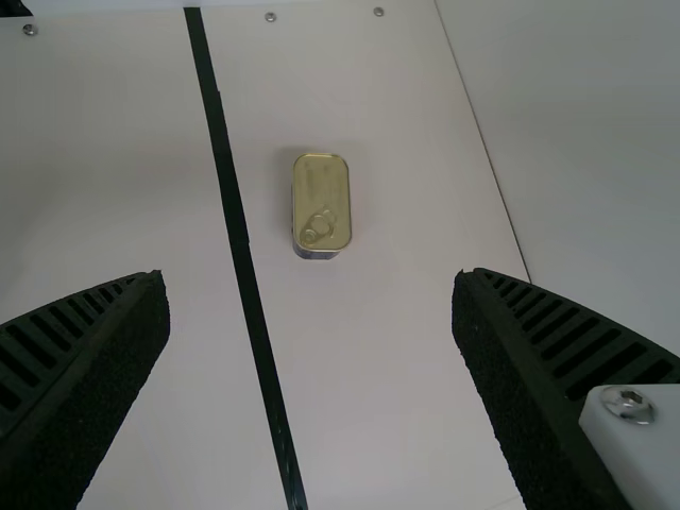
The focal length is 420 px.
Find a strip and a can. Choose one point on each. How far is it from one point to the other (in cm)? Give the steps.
Strip: at (232, 204), depth ≈ 43.4 cm
Can: at (322, 218), depth ≈ 40.2 cm
Offset in the image plane ≈ 9.7 cm
Depth offset = 43.4 - 40.2 = 3.2 cm
Straight-line distance = √(offset in the image plane² + depth offset²) = √(9.7² + 3.2²) = 10.2 cm
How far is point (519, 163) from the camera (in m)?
0.468
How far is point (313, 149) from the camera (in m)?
0.469
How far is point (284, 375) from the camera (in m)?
0.401
